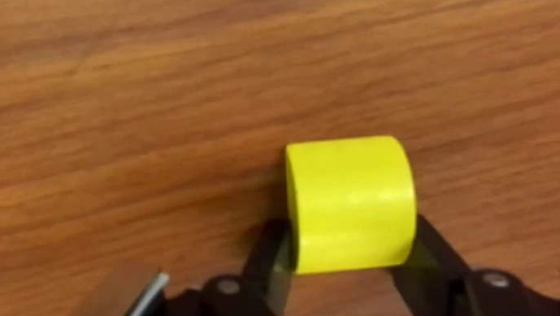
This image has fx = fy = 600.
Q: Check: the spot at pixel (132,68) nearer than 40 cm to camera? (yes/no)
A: Yes.
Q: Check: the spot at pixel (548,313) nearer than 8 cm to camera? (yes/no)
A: No.
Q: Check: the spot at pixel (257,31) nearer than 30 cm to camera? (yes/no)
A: Yes.
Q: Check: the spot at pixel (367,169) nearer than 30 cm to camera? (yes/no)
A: Yes.
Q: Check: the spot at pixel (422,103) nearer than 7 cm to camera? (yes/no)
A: No.
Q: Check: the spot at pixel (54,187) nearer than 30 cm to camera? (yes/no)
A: Yes.
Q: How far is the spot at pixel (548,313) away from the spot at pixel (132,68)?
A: roughly 11.6 cm
